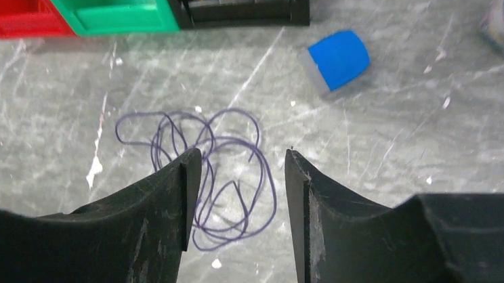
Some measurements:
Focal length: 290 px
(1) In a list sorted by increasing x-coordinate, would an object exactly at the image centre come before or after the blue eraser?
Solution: before
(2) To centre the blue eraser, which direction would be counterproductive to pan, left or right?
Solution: left
